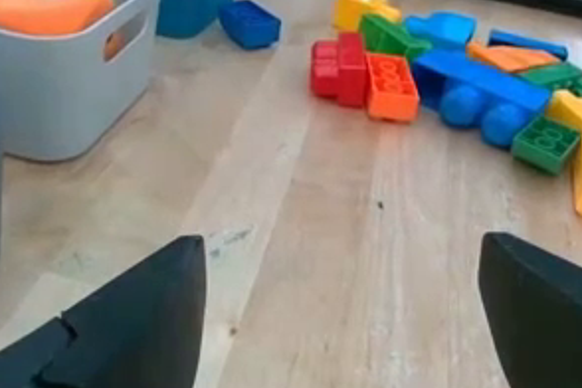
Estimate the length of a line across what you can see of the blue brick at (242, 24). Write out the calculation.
Actual size ≈ 4.9 cm
Edge pixels: (222, 24), (280, 24)
Size in the image = 280 − 222 = 58 px
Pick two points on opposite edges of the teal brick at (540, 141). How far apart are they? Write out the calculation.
Actual size ≈ 3.3 cm
Edge pixels: (521, 133), (570, 155)
Size in the image = √((570 − 521)² + (155 − 133)²) = 54 px
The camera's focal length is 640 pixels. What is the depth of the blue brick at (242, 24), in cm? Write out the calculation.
Distance = focal length × actual size ÷ size in the image = 640 × 4.9 ÷ 58 = 54.1 cm
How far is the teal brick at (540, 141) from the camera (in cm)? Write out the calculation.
Distance = focal length × actual size ÷ size in the image = 640 × 3.3 ÷ 54 = 39.1 cm
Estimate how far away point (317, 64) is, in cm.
47.4
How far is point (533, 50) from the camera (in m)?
0.53
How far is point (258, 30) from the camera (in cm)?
52.8
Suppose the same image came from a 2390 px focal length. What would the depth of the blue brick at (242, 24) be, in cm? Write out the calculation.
Distance = focal length × actual size ÷ size in the image = 2390 × 4.9 ÷ 58 = 201.9 cm
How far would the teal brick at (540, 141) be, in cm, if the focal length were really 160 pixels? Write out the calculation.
Distance = focal length × actual size ÷ size in the image = 160 × 3.3 ÷ 54 = 9.8 cm
